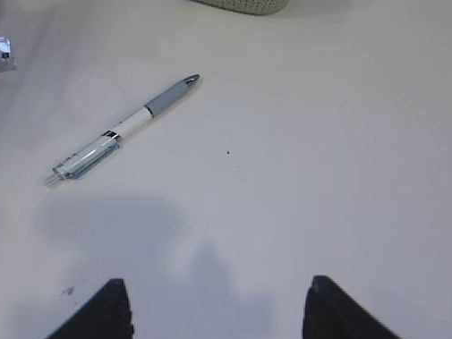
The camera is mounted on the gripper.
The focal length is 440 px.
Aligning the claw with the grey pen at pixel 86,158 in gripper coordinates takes 89 mm left and 33 mm down.
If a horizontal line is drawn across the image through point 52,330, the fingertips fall above it.
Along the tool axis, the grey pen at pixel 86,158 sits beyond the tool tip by 203 mm.
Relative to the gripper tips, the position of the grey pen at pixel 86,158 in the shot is higher.
